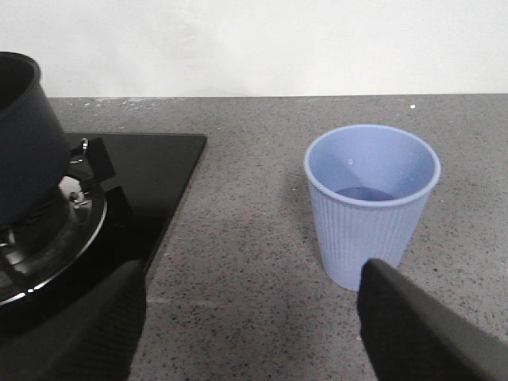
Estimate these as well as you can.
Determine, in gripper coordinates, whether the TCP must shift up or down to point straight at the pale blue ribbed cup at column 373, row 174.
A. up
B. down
B
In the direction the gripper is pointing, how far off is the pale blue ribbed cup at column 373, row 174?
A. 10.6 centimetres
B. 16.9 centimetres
B
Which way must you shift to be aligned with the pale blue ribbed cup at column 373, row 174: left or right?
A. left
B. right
B
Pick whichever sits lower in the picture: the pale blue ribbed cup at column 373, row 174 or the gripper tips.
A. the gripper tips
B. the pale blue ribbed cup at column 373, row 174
A
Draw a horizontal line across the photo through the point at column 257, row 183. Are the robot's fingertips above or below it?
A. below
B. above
A
